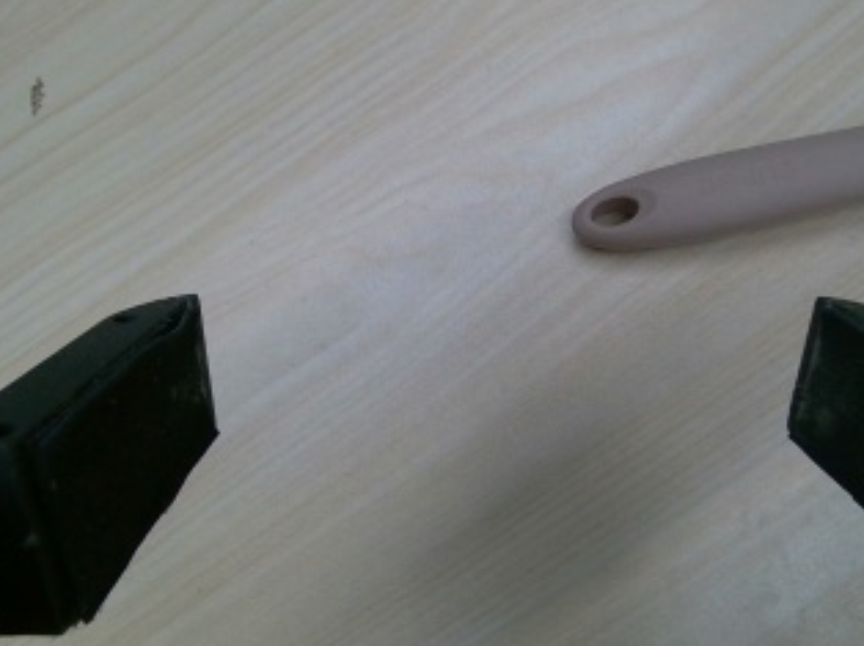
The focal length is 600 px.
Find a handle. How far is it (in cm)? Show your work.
Pixel: (714, 196)
Edge pixels: (802, 138), (819, 208)
Span in pixels = sqrt((819 - 802)^2 + (208 - 138)^2) = 72 px
Real span: about 1.9 cm
Distance from the camera = focal length * real span / span in pixels = 600 * 1.9 / 72 = 15.8 cm
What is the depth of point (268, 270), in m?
0.189
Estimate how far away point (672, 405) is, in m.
0.159
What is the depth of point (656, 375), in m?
0.161
